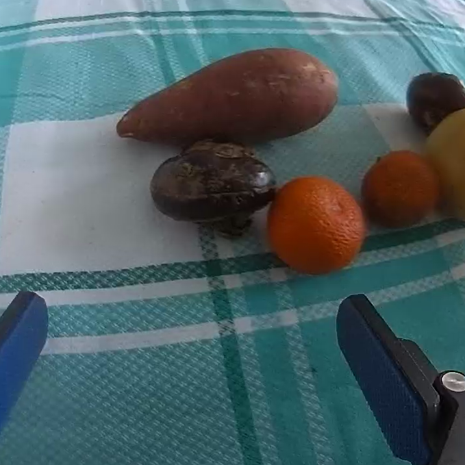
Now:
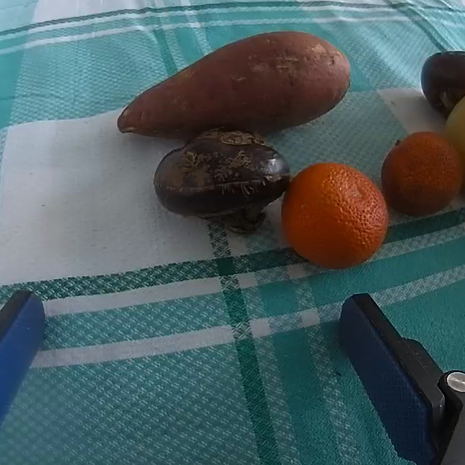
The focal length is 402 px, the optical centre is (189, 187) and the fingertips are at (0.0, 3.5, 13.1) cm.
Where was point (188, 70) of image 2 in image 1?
[185, 81]
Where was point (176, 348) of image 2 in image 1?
[166, 341]
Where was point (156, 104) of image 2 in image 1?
[154, 113]
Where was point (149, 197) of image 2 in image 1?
[144, 200]
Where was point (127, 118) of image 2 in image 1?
[126, 124]
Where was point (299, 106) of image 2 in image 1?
[288, 120]
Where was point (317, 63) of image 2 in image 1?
[308, 81]
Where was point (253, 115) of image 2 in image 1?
[245, 127]
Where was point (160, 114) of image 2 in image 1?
[157, 122]
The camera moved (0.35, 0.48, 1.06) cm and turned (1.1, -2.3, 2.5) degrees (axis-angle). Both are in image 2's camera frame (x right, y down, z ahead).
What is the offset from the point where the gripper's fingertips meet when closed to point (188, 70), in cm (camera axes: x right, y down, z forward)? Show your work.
Same point in image 1: (185, 81)
Lens distortion: small
With the camera's turn undone = (185, 81) rotated by (-1.1, 2.3, -2.5) degrees = (197, 89)
Parallax in y = 89 - 70 = 19 px
Pixels from centre = 89 - 187 = -98 px
Depth = (focal length * move down - pixels from centre * move ahead) / parallax = (402 * 0.48 - (-98) * 1.06) / 19 = (192.96 - (-103.88)) / 19 = 296.84 / 19 = 15.6 cm
Right of the camera: about 0.0 cm
Down from the camera: about -4.7 cm
From the fingertips = (right, down, depth) - fingertips = (0.0, -4.7, 15.6) - (0.0, 3.5, 13.1) = (0.0, -8.2, 2.5) cm
Between the fingers? no
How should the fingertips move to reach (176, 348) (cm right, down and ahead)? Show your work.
Same point in image 1: (166, 341)
Lens distortion: small
With the camera's turn undone = (166, 341) rotated by (-1.1, 2.3, -2.5) degrees = (189, 350)
Parallax in x = 189 - 176 = 13 px
Pixels from centre = 189 - 189 = 0 px
Depth = (focal length * move right - pixels from centre * move ahead) / parallax = (402 * 0.35 - 0 * 1.06) / 13 = (140.7 - 0) / 13 = 140.7 / 13 = 10.8 cm
Right of the camera: about -0.4 cm
Down from the camera: about 4.6 cm
From the fingertips = (right, down, depth) - fingertips = (-0.4, 4.6, 10.8) - (0.0, 3.5, 13.1) = (-0.4, 1.1, -2.3) cm
Between the fingers? yes
